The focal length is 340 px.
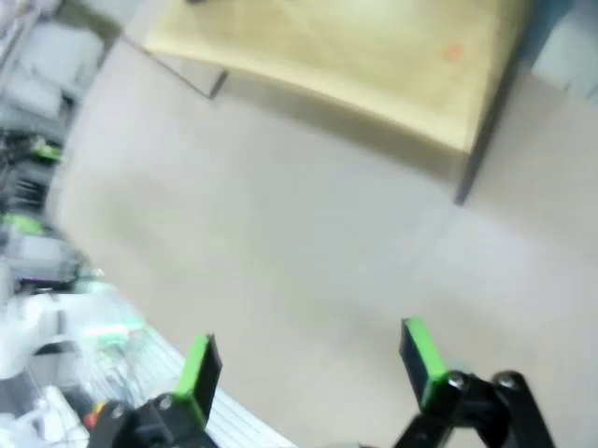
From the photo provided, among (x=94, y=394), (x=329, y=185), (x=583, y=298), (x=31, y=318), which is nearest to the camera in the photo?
(x=583, y=298)

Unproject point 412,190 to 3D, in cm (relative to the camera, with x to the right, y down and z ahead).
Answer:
(12.1, -4.4, 32.9)

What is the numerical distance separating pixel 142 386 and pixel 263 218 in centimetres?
53.3

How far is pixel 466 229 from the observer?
301mm

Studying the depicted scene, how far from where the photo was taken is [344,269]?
1.181ft

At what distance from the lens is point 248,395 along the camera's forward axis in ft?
1.36

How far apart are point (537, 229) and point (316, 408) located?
0.31 metres

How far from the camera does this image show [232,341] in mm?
428

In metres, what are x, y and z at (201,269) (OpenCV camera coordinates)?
(-0.128, 0.049, 0.464)

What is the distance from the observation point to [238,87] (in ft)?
1.47

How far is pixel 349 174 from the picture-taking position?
363 millimetres

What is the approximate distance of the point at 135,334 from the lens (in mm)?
670

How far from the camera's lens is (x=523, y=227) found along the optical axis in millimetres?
273

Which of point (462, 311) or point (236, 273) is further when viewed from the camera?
point (236, 273)

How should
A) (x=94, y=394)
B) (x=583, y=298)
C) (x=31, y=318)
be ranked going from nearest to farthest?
(x=583, y=298)
(x=31, y=318)
(x=94, y=394)

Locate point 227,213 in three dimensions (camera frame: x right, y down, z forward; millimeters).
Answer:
(-86, -27, 444)

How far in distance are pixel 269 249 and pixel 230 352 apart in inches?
5.91

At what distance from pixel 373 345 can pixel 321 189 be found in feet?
0.59

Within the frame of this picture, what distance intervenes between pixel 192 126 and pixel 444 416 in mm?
507

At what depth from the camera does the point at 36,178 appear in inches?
56.68

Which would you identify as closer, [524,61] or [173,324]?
[524,61]

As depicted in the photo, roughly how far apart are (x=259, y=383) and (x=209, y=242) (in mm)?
200
